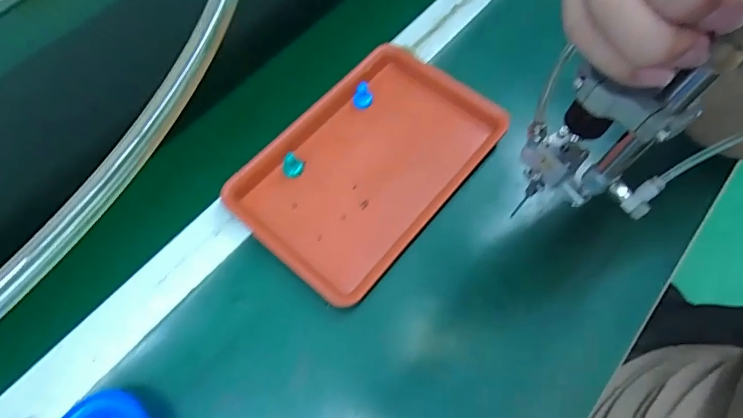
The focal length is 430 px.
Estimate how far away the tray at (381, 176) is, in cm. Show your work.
Opposite edges: (445, 72), (280, 259)
Real size ≈ 22.8 cm
Apparent size = √((445 - 280)² + (259 - 72)²) = 249 px
Distance from the camera = focal length · real size / apparent size = 430 · 22.8 / 249 = 39.4 cm
